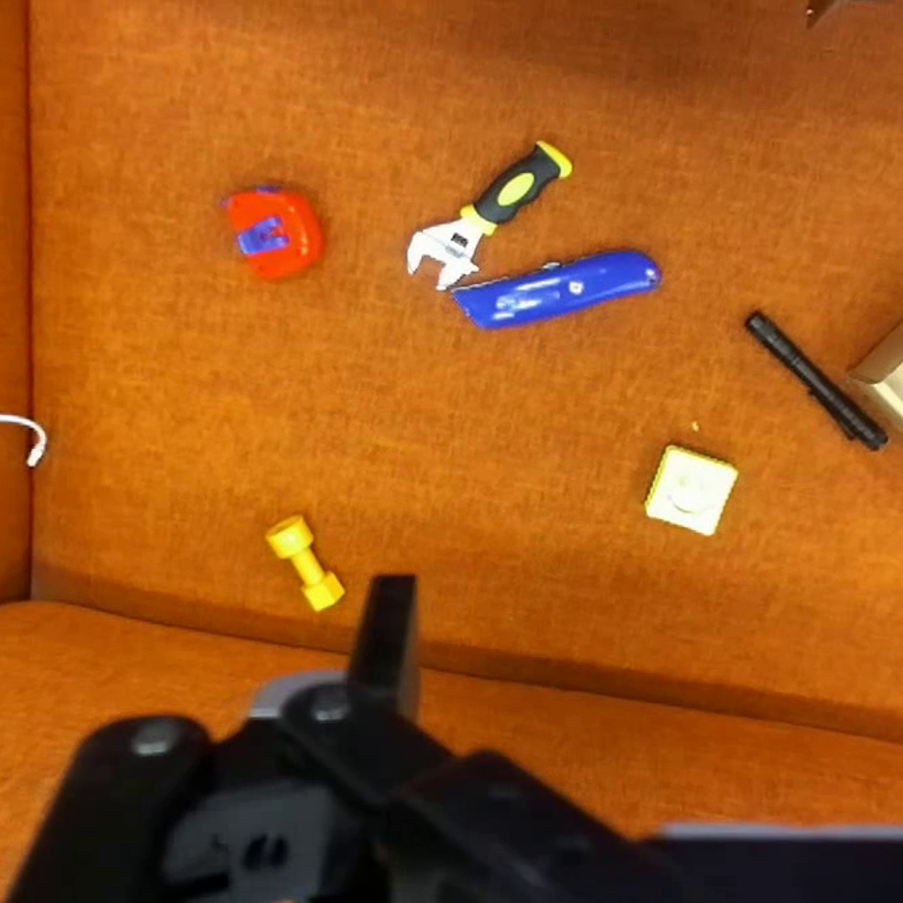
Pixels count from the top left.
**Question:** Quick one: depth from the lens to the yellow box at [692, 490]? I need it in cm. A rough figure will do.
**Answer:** ~71 cm

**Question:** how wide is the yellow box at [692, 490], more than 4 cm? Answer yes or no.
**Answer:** yes

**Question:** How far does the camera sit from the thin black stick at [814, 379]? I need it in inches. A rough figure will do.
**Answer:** ~27 in

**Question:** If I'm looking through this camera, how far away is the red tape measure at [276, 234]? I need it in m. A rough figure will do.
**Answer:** ~0.67 m

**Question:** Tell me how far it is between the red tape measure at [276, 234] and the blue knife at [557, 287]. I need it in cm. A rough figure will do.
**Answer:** ~19 cm

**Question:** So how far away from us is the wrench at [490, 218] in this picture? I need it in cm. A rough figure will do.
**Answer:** ~68 cm

